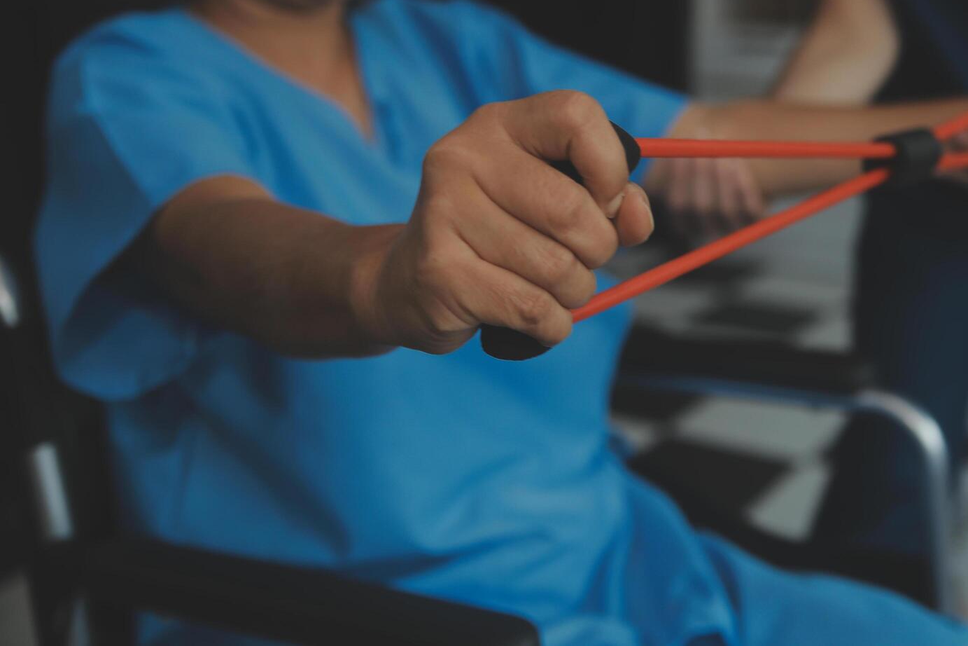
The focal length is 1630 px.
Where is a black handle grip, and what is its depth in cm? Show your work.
Location: (521, 339)
Endpoints: (501, 359), (622, 129)
Size in pixels = sqrt((622 - 501)**2 + (359 - 129)**2) = 260 px
True size ~ 12.5 cm
Depth = focal length * true size / size in pixels = 1630 * 12.5 / 260 = 78.4 cm
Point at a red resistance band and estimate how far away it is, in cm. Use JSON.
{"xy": [877, 170], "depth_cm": 96.6}
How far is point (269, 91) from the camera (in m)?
1.155
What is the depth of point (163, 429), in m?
1.151
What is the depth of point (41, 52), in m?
1.287
